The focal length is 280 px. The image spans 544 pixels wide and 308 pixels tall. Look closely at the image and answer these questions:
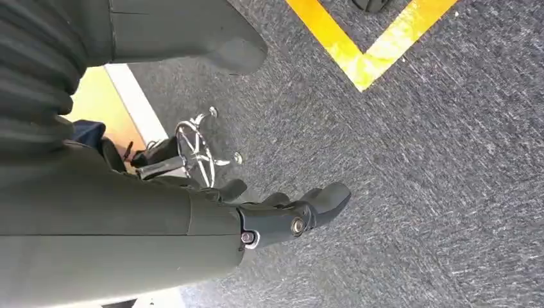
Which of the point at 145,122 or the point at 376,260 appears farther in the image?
the point at 145,122

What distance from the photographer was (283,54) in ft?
2.532

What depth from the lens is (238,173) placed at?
1.102m

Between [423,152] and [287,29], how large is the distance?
0.458 metres

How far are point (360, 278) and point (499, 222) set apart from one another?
408 mm

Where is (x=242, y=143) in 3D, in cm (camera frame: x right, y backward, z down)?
(-11.2, -103.1, -4.7)

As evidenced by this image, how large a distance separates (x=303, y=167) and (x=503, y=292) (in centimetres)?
53.0

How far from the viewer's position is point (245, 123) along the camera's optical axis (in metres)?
0.984

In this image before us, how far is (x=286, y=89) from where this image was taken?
31.59 inches

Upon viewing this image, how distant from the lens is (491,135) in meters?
0.489

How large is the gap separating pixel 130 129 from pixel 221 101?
78.9cm

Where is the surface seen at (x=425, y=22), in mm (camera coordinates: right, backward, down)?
(285, -511, -249)

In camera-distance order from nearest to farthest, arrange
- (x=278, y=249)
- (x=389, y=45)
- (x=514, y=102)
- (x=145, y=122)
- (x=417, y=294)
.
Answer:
1. (x=514, y=102)
2. (x=389, y=45)
3. (x=417, y=294)
4. (x=278, y=249)
5. (x=145, y=122)

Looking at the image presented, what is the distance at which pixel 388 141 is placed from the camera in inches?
24.73

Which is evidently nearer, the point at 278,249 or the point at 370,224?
the point at 370,224

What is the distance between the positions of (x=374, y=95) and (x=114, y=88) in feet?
5.126

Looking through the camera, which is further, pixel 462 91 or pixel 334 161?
pixel 334 161

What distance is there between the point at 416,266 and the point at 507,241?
20.7 cm

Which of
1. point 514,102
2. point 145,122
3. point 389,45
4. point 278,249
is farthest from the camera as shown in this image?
point 145,122

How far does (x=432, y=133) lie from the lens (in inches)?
21.88

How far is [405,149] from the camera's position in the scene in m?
0.606

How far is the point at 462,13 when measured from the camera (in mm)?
468

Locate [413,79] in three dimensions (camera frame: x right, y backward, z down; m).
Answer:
(0.283, -0.553, -0.153)
